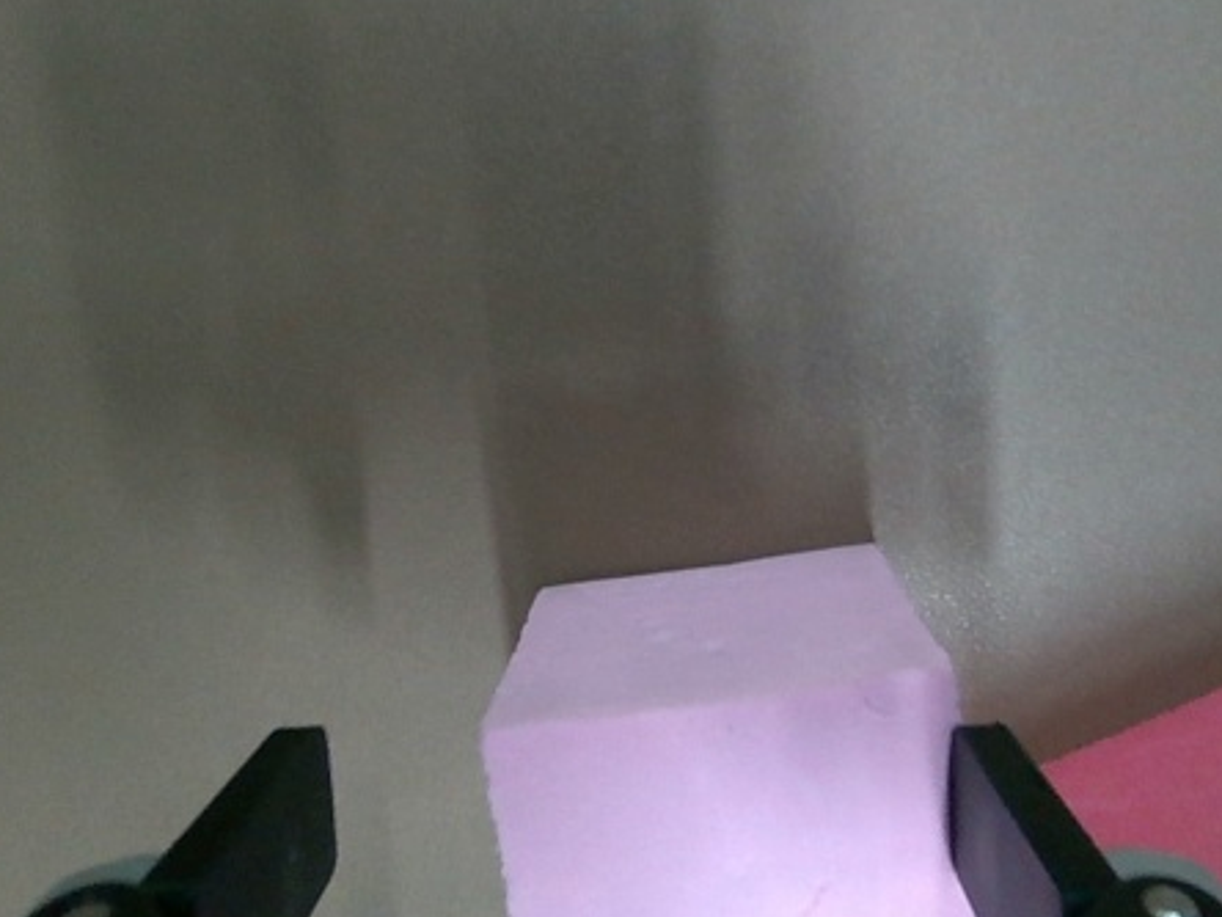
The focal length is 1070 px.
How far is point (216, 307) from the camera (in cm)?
18.9
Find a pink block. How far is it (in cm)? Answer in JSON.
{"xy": [719, 742], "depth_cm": 13.2}
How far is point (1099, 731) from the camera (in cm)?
19.7
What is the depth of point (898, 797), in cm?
13.4
